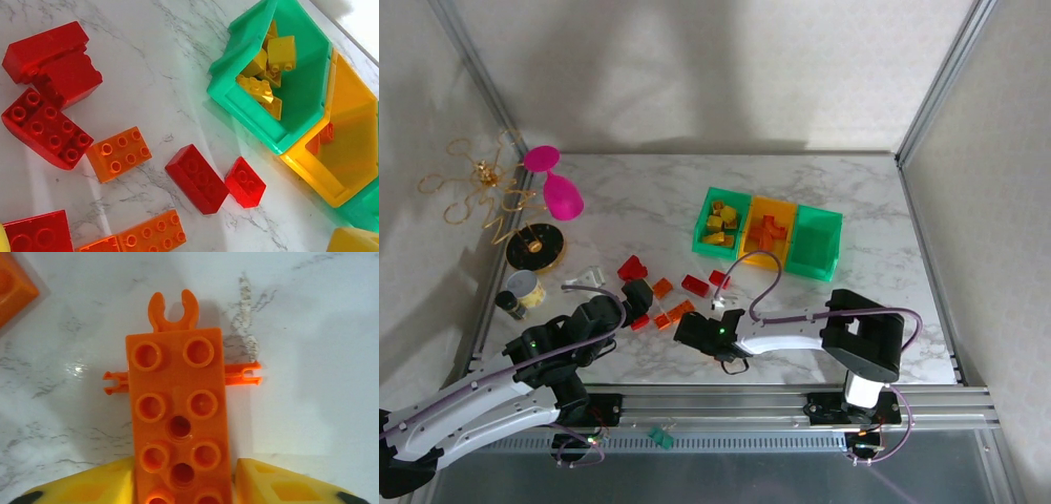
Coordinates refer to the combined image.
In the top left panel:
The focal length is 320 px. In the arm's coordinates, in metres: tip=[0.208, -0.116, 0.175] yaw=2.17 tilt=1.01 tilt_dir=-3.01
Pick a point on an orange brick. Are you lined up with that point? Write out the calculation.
Orange brick: at (119, 153)
Going straight down, the gripper lands at: (33, 242)
Gap right in the picture ≈ 0.060 m
Gap up in the picture ≈ 0.073 m
Picture right, in the arm's axes = (cos(yaw), sin(yaw)) = (cos(2.17), sin(2.17)) = (-0.564, 0.826)
Picture up, in the arm's axes = (-sin(yaw), cos(yaw)) = (-0.826, -0.564)
Move = gap right × picture right + gap up × picture up = 0.060 × (-0.564, 0.826) + 0.073 × (-0.826, -0.564) = (-0.094, 0.008) m
Target = tip + move = (0.208, -0.116) + (-0.094, 0.008) = (0.114, -0.108) m
Length of the move = √((-0.094)² + 0.008²) = 0.094 m
Lined up (within 0.02 m)? 0.094 ≥ 0.02, so no
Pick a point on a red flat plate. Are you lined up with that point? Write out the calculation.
Red flat plate: at (37, 240)
Going straight down, the gripper lands at: (33, 242)
Gap right in the picture ≈ 0.003 m
Gap up in the picture ≈ 0.001 m
Picture right, in the arm's axes = (cos(yaw), sin(yaw)) = (cos(2.17), sin(2.17)) = (-0.564, 0.826)
Picture up, in the arm's axes = (-sin(yaw), cos(yaw)) = (-0.826, -0.564)
Move = gap right × picture right + gap up × picture up = 0.003 × (-0.564, 0.826) + 0.001 × (-0.826, -0.564) = (-0.003, 0.002) m
Target = tip + move = (0.208, -0.116) + (-0.003, 0.002) = (0.205, -0.114) m
Length of the move = √((-0.003)² + 0.002²) = 0.004 m
Lined up (within 0.02 m)? 0.004 < 0.02, so yes
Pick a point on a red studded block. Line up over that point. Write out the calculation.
Red studded block: at (49, 128)
Going straight down, the gripper lands at: (33, 242)
Gap right in the picture ≈ 0.001 m
Gap up in the picture ≈ 0.082 m
Picture right, in the arm's axes = (cos(yaw), sin(yaw)) = (cos(2.17), sin(2.17)) = (-0.564, 0.826)
Picture up, in the arm's axes = (-sin(yaw), cos(yaw)) = (-0.826, -0.564)
Move = gap right × picture right + gap up × picture up = 0.001 × (-0.564, 0.826) + 0.082 × (-0.826, -0.564) = (-0.068, -0.045) m
Target = tip + move = (0.208, -0.116) + (-0.068, -0.045) = (0.140, -0.161) m
Length of the move = √((-0.068)² + (-0.045)²) = 0.082 m
Lined up before the move (within 0.02 m)? 0.082 ≥ 0.02, so no
